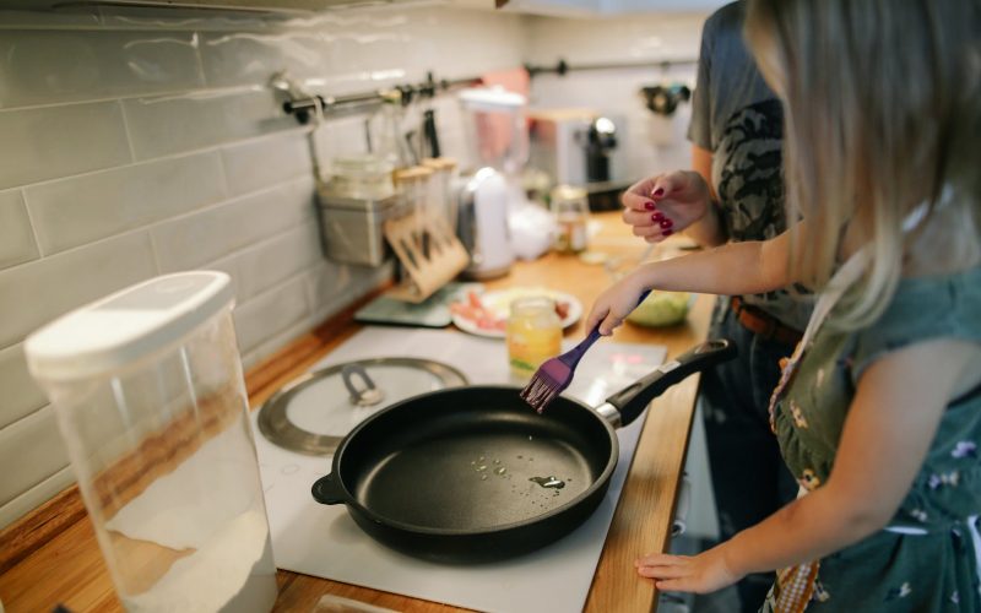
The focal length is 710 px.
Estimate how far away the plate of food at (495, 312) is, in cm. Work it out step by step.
Opposite edges: (449, 310), (582, 315)
Real span ≈ 26.5 cm
Span in the image = √((582 - 449)² + (315 - 310)²) = 133 px
Depth = focal length · real span / span in the image = 710 · 26.5 / 133 = 141.5 cm
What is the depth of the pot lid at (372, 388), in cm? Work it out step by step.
Opposite edges: (268, 442), (430, 359)
Real span ≈ 28.9 cm
Span in the image = √((430 - 268)² + (442 - 359)²) = 182 px
Depth = focal length · real span / span in the image = 710 · 28.9 / 182 = 112.7 cm
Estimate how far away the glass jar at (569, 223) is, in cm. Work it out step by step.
Opposite edges: (569, 185), (569, 253)
Real span ≈ 17.5 cm
Span in the image = 253 - 185 = 68 px
Depth = focal length · real span / span in the image = 710 · 17.5 / 68 = 182.7 cm
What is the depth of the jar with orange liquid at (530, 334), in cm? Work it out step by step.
Opposite edges: (526, 296), (526, 382)
Real span ≈ 14.0 cm
Span in the image = 382 - 296 = 86 px
Depth = focal length · real span / span in the image = 710 · 14.0 / 86 = 115.6 cm
